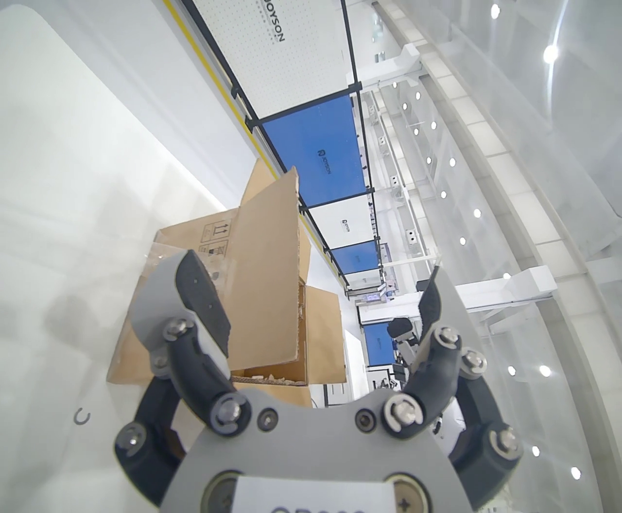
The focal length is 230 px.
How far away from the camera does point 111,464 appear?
0.820 ft

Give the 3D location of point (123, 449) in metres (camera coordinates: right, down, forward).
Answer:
(-0.056, 0.056, 0.061)

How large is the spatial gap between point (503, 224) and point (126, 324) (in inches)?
244.92

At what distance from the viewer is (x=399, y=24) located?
5.954 meters

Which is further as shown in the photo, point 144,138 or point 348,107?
point 348,107

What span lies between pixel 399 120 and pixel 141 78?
7780mm

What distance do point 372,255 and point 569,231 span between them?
3.500m

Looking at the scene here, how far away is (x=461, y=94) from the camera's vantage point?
5.136m

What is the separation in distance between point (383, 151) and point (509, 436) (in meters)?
7.681

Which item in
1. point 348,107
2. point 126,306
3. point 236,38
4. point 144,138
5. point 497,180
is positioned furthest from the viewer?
point 497,180

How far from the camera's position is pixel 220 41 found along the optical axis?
1.714 meters

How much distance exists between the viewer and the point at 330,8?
1.576 m

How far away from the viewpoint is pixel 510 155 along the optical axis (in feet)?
14.959

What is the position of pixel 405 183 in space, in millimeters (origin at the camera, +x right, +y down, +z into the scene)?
(2706, -2245, 7061)

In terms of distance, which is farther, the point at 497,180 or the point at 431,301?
the point at 497,180

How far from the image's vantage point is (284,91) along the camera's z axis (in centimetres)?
208.4

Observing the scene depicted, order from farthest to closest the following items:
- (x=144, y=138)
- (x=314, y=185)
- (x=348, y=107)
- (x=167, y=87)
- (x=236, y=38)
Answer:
(x=314, y=185), (x=348, y=107), (x=236, y=38), (x=167, y=87), (x=144, y=138)

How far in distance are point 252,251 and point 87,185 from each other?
0.255 meters

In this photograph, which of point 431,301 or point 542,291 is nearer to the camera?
point 431,301

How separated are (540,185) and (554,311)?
94.74 inches

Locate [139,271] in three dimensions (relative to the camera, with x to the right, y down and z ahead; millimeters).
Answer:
(-271, 23, 344)

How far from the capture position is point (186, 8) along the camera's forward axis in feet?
4.948

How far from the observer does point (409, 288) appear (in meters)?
6.427
